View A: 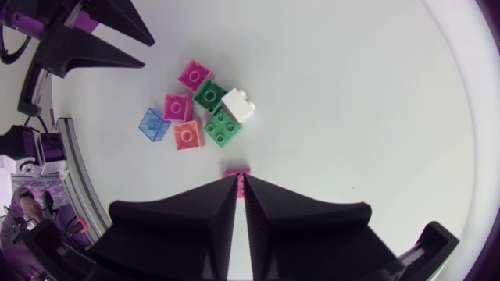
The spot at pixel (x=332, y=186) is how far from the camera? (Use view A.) It's 202 mm away.
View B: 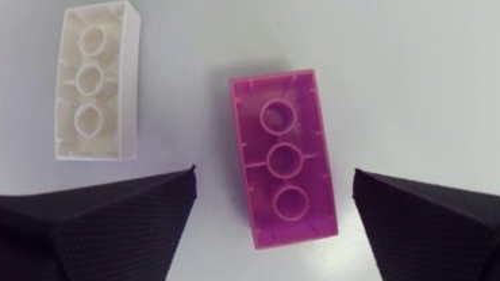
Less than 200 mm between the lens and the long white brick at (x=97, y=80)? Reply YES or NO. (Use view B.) YES
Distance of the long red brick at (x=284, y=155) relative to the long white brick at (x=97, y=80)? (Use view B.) About 77 mm apart.
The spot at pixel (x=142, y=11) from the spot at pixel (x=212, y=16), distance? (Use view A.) Approximately 151 mm.
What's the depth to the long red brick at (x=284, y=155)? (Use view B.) I'd estimate 110 mm.
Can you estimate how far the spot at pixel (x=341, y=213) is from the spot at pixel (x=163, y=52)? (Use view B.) About 107 mm apart.
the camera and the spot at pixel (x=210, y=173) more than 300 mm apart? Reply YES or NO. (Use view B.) NO
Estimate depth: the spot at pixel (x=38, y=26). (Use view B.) Looks like 129 mm.
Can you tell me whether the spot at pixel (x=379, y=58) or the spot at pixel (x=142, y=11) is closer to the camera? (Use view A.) The spot at pixel (x=379, y=58) is closer to the camera.
